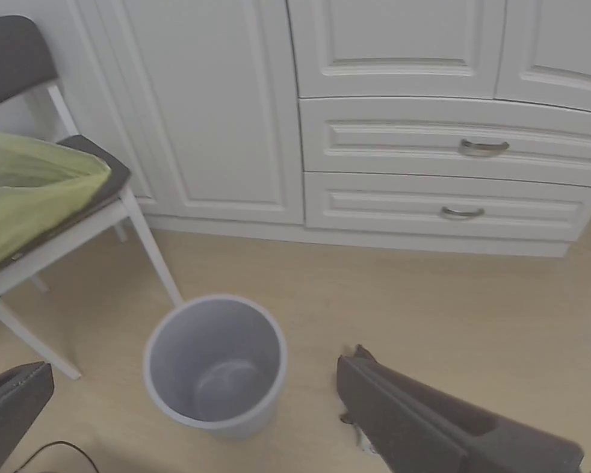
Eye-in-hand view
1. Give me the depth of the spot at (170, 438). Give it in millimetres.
Approximately 563 mm
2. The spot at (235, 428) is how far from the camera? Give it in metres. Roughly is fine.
Approximately 0.45 m
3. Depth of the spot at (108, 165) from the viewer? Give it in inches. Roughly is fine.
Approximately 20 in
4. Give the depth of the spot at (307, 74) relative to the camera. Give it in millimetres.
Approximately 583 mm
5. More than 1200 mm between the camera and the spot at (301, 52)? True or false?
False
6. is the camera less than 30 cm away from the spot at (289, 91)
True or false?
False
